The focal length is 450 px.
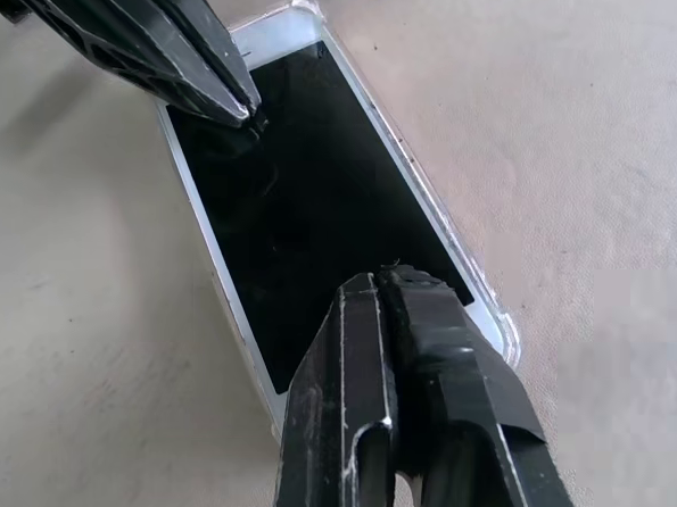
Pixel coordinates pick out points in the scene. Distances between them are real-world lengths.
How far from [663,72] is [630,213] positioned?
40mm

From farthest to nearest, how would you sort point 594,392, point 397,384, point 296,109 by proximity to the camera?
point 296,109
point 594,392
point 397,384

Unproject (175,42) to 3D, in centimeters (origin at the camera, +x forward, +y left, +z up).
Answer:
(10.7, 3.9, 5.1)

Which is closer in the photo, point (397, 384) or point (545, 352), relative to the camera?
point (397, 384)

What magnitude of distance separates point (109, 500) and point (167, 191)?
0.08 metres

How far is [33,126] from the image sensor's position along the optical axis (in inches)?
5.45

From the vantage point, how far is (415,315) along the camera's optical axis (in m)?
0.07

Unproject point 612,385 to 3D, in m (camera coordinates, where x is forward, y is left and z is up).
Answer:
(0.099, -0.061, -0.029)

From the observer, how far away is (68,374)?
118mm

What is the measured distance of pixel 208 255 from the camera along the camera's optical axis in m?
0.12

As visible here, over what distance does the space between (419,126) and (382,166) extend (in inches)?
0.59

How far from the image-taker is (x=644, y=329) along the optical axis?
0.10 m

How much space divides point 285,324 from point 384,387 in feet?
0.17

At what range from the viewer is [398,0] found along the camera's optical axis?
0.13 m

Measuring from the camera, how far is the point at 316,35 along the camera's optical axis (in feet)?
0.43

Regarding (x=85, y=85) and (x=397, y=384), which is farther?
(x=85, y=85)

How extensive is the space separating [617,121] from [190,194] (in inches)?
4.46

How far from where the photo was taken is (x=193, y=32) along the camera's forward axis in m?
0.11

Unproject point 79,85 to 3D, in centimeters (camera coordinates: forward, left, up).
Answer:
(13.9, 8.2, 5.3)

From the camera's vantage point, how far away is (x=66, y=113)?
0.14m

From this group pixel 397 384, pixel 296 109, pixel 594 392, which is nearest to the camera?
pixel 397 384

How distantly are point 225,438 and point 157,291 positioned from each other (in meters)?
0.04
